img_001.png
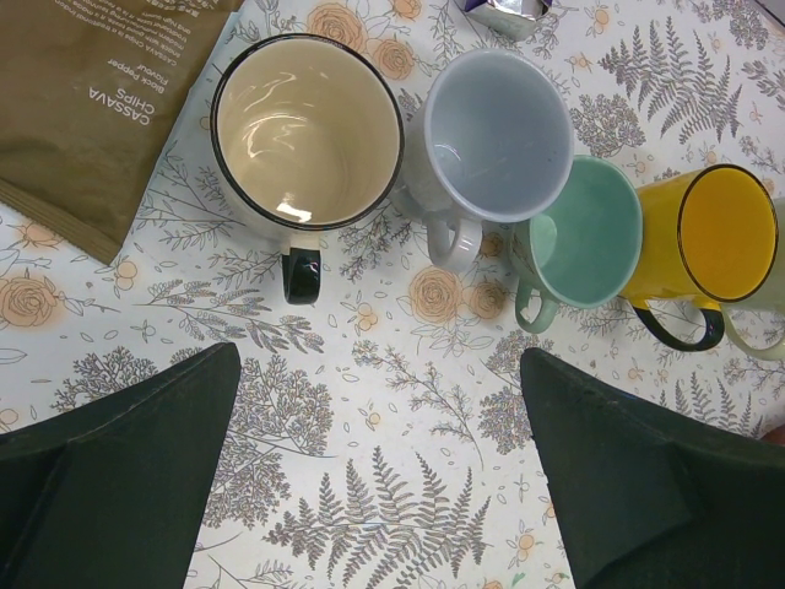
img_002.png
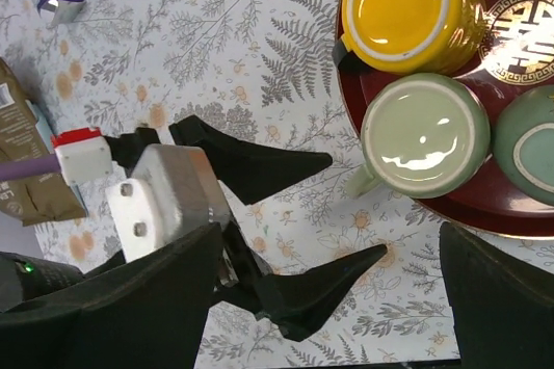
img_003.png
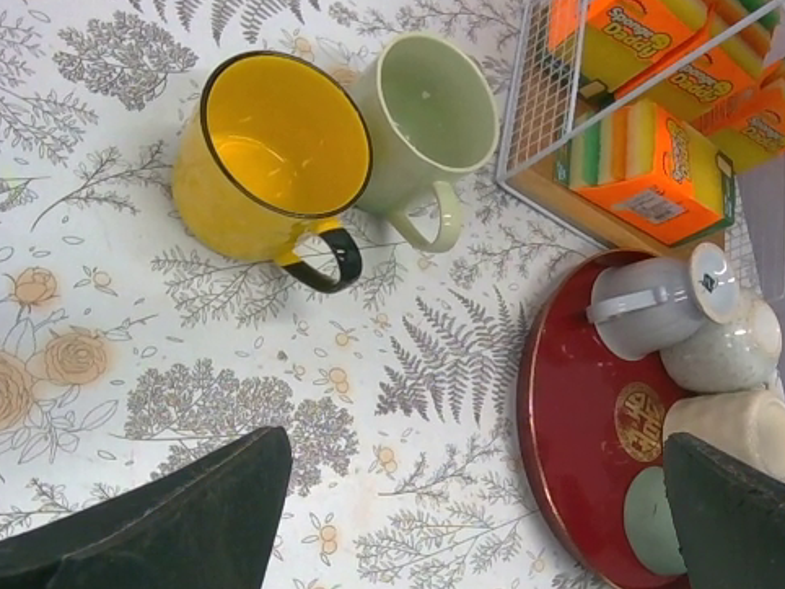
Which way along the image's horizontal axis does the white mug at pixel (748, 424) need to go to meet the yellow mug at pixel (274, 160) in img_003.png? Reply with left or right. left
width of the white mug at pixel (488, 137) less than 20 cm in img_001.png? yep
